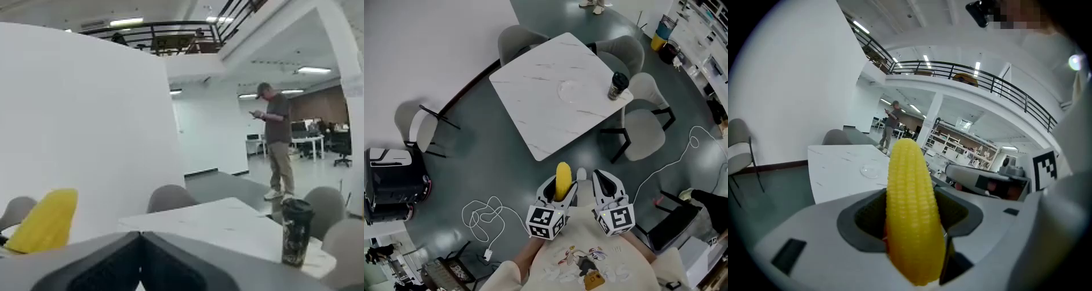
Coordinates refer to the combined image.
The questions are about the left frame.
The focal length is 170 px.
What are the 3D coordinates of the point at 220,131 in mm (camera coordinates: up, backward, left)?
(402, -5180, -1133)

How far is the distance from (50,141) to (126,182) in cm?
91.4

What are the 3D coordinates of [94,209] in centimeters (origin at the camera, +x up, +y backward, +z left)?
(-68.0, -160.7, 89.3)

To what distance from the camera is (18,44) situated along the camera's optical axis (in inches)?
51.86

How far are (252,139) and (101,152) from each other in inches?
234.96

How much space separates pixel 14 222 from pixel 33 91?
4.699ft

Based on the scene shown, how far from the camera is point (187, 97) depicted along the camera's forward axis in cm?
491.7

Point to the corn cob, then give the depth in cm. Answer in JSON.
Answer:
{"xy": [44, 218], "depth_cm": 10.8}

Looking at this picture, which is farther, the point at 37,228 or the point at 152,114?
the point at 152,114

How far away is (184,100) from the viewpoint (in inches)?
192.77

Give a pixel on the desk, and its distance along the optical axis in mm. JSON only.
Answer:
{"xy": [228, 220], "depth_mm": 781}

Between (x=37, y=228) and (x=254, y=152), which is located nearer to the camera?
(x=37, y=228)

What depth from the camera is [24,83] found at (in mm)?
1364

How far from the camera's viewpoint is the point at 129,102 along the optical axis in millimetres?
1722

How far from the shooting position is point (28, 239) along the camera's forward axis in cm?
9.0

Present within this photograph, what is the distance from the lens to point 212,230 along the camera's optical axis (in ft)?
2.347

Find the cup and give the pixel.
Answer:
(297, 230)

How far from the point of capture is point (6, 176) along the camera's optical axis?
1295mm

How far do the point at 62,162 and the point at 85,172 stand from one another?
0.886ft

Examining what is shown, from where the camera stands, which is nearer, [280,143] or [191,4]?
[280,143]
